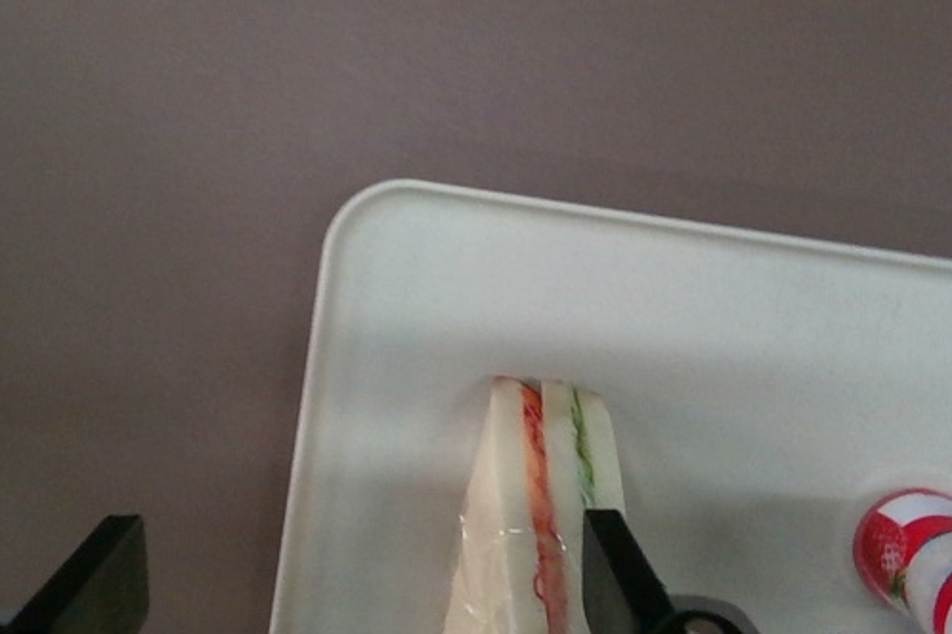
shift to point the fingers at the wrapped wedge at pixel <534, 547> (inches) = right: 2.1, then down: 2.4
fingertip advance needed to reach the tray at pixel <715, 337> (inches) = 5.3
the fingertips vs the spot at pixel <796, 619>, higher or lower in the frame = higher
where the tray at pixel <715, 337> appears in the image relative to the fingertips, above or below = above
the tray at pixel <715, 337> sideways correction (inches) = right: 5.3
